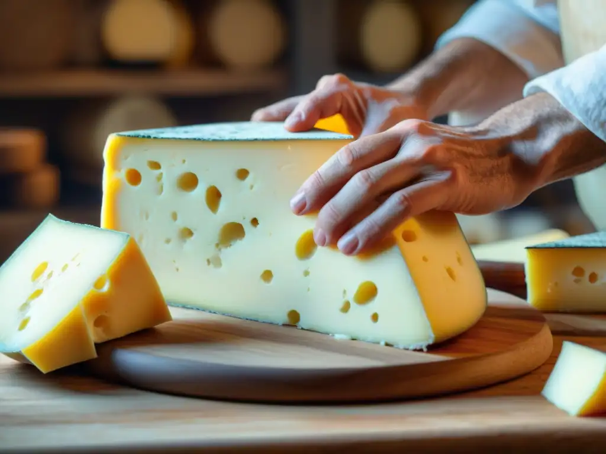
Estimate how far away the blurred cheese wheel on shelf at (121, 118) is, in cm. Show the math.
Endpoints: (68, 153), (160, 100)
Physical span ≈ 29.1 cm
Span in pixels = sqrt((160 - 68)^2 + (153 - 100)^2) = 106 px
Focal length ≈ 850 px
Distance = focal length * physical span / span in pixels = 850 * 29.1 / 106 = 233.3 cm
